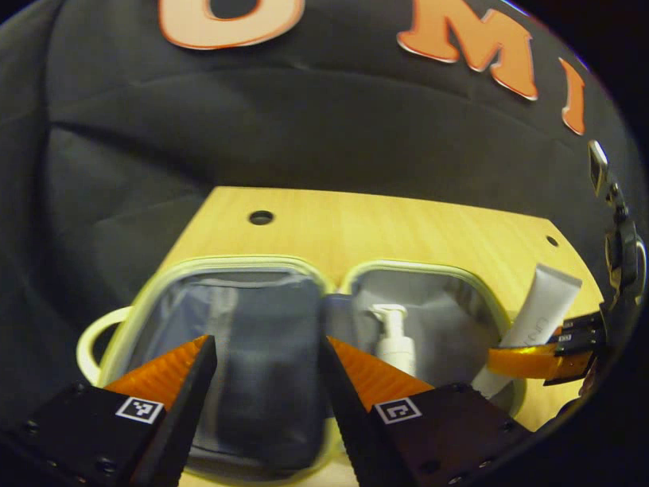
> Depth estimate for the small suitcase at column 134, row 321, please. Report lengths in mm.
216 millimeters.
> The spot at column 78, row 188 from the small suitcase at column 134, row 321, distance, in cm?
50.6 centimeters.
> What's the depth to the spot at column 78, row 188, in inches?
15.6 inches.
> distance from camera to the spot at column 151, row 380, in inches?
3.0 inches.
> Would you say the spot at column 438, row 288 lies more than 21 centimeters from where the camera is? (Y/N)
Y.
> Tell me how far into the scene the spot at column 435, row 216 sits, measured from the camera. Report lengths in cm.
59.4 centimeters.
